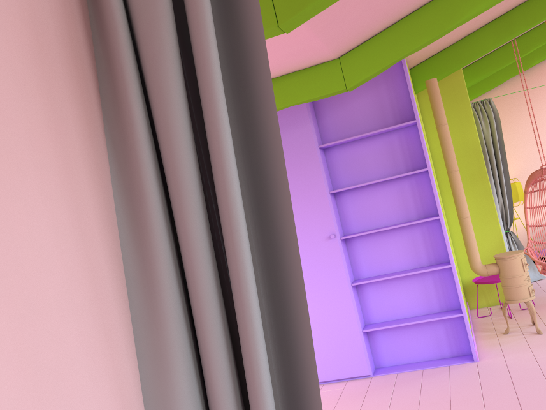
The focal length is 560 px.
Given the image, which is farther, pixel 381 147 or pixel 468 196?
pixel 468 196

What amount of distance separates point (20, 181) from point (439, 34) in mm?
4216

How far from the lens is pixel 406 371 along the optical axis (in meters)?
5.48

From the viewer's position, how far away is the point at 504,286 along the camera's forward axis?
5.87m

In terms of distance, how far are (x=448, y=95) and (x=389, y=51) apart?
119 inches

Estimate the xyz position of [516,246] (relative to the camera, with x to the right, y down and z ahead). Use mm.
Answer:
(3614, 615, 8347)

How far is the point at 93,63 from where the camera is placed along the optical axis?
1.16 meters

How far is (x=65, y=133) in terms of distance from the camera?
1022 mm

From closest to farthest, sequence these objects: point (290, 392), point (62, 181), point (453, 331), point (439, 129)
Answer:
point (62, 181) → point (290, 392) → point (453, 331) → point (439, 129)

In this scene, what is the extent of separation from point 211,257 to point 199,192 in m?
0.12

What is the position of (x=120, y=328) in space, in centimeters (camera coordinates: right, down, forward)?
(-28, 23, 104)

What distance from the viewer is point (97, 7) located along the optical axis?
1175 millimetres

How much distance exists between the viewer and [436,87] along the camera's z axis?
6.00m

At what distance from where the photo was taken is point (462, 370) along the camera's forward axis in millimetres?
5158

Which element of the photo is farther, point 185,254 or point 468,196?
point 468,196

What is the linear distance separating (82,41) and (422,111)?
22.2 feet

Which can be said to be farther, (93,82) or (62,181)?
(93,82)

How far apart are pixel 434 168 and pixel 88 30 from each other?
6737mm

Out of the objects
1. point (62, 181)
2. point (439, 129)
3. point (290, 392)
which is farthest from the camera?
point (439, 129)

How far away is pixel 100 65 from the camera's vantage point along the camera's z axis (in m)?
1.17

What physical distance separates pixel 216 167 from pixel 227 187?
46mm

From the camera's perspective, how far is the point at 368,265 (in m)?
5.77

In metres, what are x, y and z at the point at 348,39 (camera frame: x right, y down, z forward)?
(0.60, -1.30, 4.42)
